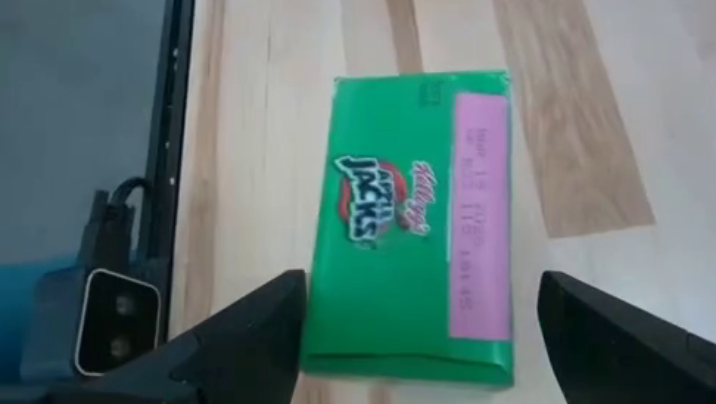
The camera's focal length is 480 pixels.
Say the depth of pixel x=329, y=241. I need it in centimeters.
10.4
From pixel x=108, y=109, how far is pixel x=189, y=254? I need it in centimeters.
146.2
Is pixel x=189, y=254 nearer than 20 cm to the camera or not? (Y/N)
N
